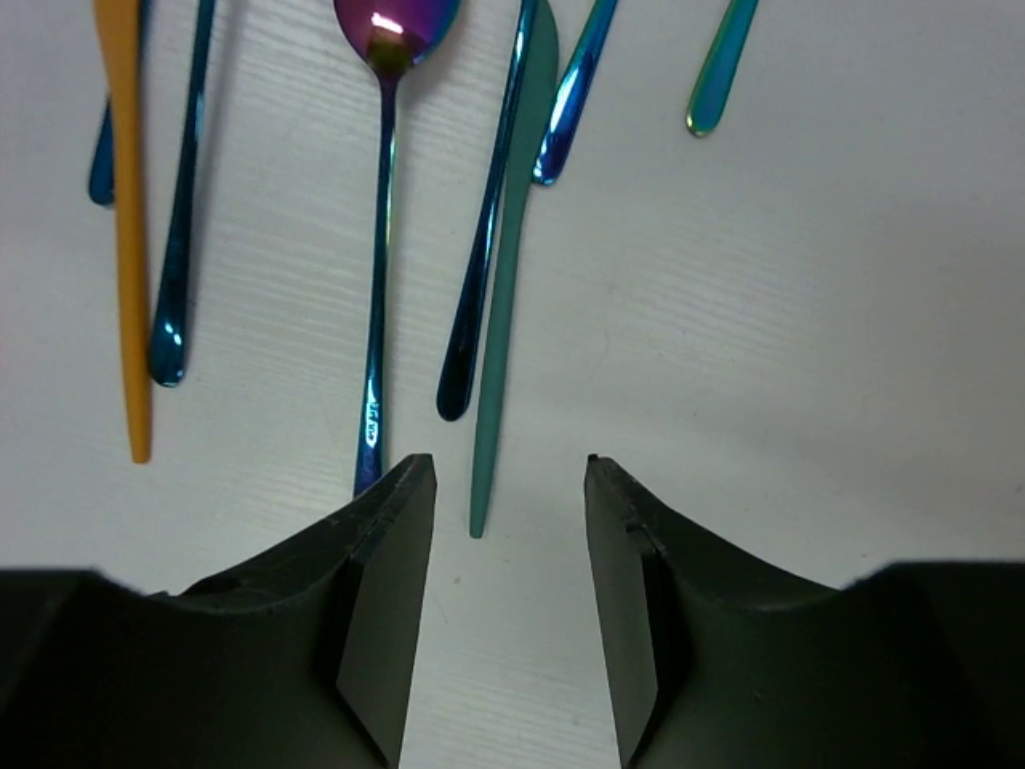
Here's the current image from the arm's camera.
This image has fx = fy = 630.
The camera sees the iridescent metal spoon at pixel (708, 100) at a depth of 206 millimeters.
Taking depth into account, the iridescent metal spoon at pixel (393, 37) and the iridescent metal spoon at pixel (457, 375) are 107 millimeters apart.
